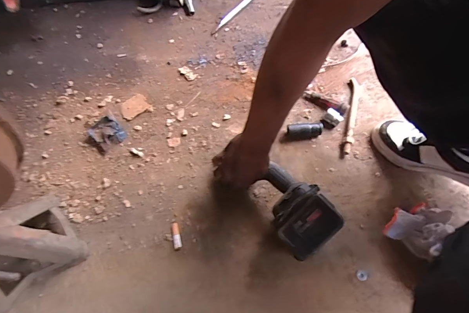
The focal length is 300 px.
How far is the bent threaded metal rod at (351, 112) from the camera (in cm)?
74.5
